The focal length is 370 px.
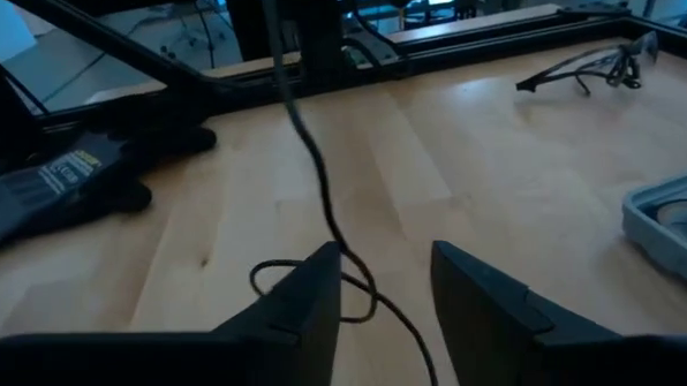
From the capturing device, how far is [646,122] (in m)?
0.299

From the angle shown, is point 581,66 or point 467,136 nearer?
point 467,136

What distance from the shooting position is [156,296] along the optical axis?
23.3cm

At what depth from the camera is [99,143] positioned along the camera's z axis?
0.348 meters

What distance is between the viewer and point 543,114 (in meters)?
0.333

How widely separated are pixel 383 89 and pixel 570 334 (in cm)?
39.9

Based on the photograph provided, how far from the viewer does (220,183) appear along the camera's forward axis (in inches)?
12.75

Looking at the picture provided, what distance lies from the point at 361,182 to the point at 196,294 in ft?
0.462

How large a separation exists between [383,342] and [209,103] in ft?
1.137

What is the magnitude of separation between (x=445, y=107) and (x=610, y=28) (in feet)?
0.846

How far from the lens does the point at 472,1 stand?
7.280ft

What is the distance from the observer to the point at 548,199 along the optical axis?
0.246m

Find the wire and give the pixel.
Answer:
[326,203]

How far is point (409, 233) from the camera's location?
0.794 feet

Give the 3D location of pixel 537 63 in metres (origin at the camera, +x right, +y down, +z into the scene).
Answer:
(0.223, -0.148, 0.422)

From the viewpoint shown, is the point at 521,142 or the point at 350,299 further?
the point at 521,142

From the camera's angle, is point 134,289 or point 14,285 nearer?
point 134,289

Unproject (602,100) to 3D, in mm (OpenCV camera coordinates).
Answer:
(239, -85, 337)
